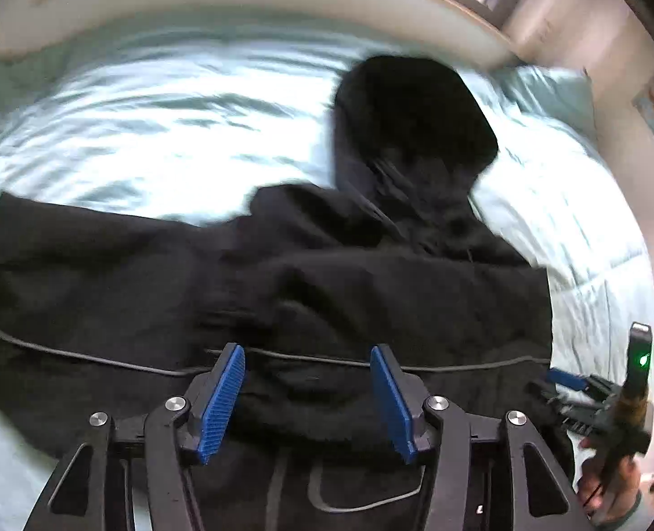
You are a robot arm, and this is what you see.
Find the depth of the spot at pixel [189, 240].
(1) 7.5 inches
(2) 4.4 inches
1
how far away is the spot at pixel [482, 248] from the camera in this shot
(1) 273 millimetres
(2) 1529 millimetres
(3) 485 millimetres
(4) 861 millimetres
1
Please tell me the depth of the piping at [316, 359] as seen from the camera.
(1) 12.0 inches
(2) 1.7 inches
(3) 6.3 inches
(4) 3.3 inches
3
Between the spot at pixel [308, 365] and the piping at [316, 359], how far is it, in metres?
0.006 metres
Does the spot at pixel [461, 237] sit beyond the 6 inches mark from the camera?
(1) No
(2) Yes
2
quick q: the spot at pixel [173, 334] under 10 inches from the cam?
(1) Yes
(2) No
1
